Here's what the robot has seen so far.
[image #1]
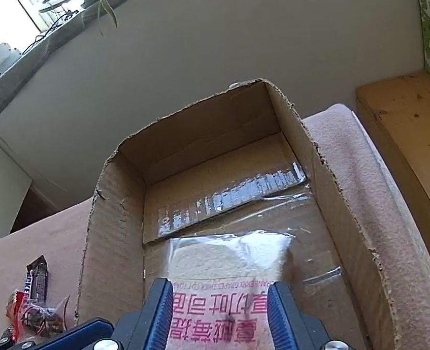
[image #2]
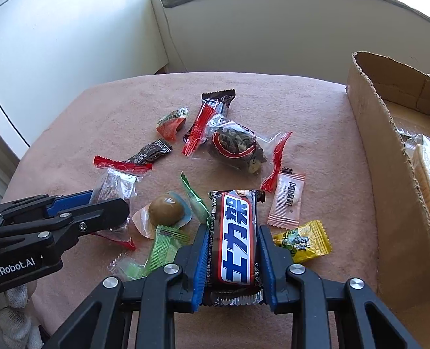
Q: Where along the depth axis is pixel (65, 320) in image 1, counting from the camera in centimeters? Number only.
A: 25.6
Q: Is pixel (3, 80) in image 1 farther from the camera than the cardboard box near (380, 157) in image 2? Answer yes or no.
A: yes
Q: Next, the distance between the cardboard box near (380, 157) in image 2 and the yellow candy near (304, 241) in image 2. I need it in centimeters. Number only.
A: 8.4
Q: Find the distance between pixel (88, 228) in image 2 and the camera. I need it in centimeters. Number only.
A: 10.4
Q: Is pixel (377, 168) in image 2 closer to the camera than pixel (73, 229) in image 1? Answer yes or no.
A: yes
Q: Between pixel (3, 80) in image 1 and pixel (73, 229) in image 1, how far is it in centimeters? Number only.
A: 56.3
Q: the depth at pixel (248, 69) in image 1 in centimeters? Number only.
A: 68.1
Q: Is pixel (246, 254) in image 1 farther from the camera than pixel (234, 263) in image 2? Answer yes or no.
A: yes
